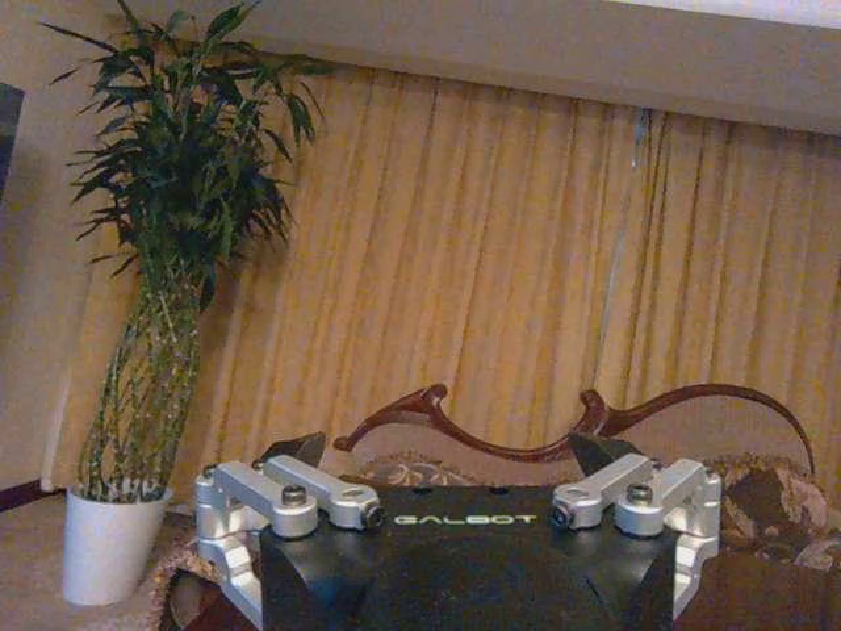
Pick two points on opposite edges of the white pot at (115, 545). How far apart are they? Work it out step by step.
Physical span ≈ 33.6 cm
Edge pixels: (113, 601), (118, 504)
Span in pixels = √((118 - 113)² + (601 - 504)²) = 97 px
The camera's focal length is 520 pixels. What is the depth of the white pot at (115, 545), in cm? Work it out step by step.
Depth = focal length × physical span / span in pixels = 520 × 33.6 / 97 = 180.1 cm
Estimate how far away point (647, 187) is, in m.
2.46
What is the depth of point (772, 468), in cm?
158.1
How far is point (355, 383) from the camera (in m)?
2.46
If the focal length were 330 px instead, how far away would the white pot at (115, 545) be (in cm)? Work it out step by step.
Depth = focal length × physical span / span in pixels = 330 × 33.6 / 97 = 114.3 cm
